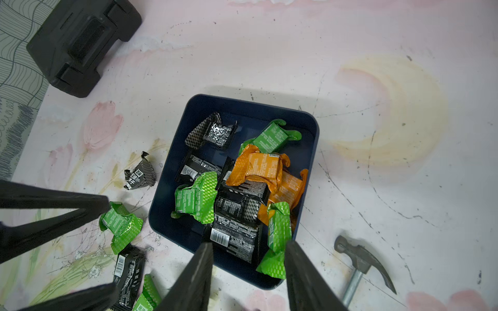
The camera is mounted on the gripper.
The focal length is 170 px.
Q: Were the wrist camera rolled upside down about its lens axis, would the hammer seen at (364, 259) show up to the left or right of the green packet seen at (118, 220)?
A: left
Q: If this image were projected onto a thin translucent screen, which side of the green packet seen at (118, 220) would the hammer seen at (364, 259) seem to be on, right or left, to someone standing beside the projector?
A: right
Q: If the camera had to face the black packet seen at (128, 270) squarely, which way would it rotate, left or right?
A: left
